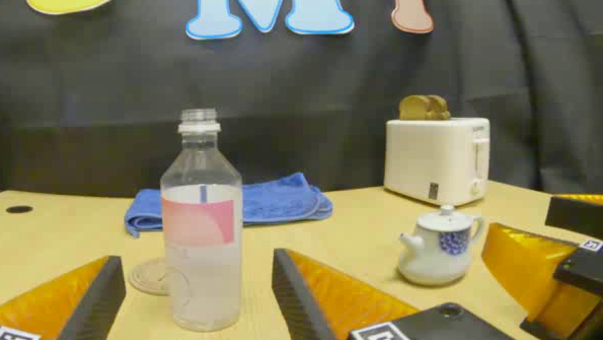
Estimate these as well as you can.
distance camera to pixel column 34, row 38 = 497 mm.
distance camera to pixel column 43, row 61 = 518 mm.
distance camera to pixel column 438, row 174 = 568 mm.
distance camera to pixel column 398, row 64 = 762 mm.
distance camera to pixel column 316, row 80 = 697 mm.
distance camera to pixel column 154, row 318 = 269 mm.
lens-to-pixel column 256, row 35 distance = 642 mm.
